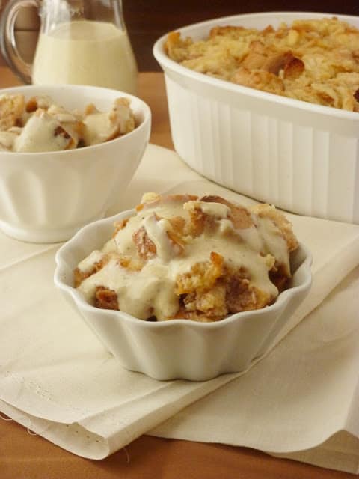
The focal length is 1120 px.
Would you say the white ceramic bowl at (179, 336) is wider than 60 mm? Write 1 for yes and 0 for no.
1
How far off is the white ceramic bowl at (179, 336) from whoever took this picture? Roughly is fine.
The depth is 505 mm.
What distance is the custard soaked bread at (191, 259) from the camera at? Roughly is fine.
Estimated at 519 mm.
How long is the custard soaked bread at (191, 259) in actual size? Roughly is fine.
I'd say 106 mm.
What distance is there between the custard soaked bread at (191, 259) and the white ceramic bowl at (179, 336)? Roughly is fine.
Roughly 37 mm.
